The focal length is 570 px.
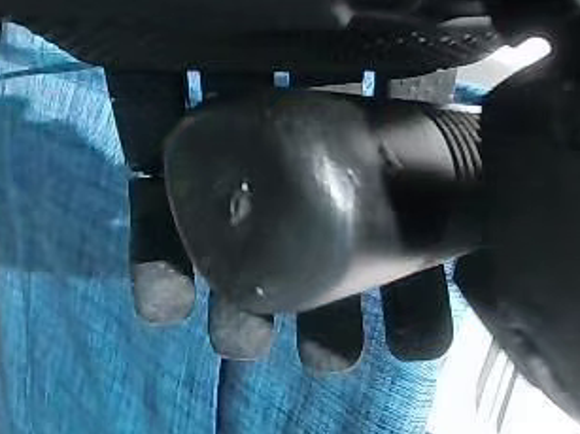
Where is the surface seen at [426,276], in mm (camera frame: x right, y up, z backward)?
(33, -15, -139)

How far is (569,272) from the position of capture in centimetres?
7.2

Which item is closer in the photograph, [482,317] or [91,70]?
[482,317]

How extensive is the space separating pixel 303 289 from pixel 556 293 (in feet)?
0.11

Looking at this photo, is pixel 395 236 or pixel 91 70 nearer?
pixel 395 236

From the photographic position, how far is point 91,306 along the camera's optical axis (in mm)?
304

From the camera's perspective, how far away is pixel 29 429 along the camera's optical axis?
1.282 ft

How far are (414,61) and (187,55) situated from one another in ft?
0.13

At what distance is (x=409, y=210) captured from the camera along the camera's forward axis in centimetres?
8.3

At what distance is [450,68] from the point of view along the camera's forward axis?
119 mm

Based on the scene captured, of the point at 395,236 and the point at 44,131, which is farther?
the point at 44,131

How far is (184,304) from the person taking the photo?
5.58 inches

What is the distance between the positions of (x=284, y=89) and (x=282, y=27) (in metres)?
0.02

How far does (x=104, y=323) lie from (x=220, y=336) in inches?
7.02

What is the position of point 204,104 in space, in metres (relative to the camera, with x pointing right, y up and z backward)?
(-0.015, 0.019, -0.100)

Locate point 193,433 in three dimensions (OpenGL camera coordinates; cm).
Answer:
(-4.3, -9.7, -25.0)

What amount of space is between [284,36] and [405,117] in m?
0.02

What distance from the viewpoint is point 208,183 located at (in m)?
0.09

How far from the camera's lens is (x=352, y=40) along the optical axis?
8.8cm

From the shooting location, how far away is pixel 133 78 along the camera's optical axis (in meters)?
0.13
